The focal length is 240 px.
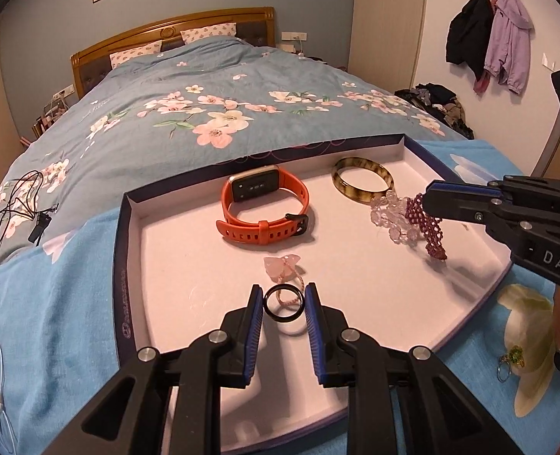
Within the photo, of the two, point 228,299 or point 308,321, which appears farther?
point 228,299

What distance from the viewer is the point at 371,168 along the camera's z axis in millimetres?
230

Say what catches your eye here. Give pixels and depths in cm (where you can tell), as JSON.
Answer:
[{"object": "green ring", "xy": [512, 358]}, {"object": "pink charm", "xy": [282, 266], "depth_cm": 14.7}, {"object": "tray", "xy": [120, 252], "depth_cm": 12.9}, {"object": "brown bangle", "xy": [363, 179]}, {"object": "black ring", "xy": [283, 308]}, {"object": "orange watch", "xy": [265, 214]}]

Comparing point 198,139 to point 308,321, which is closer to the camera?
point 308,321

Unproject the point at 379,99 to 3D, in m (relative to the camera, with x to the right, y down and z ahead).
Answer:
(0.350, -0.453, 0.693)

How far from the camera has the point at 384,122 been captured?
535 mm

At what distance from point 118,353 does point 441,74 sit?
2025mm

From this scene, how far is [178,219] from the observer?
181mm

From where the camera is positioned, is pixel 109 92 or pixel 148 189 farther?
pixel 109 92

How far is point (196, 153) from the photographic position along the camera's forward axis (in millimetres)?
356

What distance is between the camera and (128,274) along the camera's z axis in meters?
0.129

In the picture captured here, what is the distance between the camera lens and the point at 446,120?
1106mm

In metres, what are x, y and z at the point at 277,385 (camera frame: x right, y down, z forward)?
(-0.001, 0.083, 0.105)

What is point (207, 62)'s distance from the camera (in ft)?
3.712

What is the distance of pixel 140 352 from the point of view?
6.5cm

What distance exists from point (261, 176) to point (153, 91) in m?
0.712

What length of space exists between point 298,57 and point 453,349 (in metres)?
1.513

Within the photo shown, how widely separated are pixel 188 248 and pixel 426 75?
6.600ft
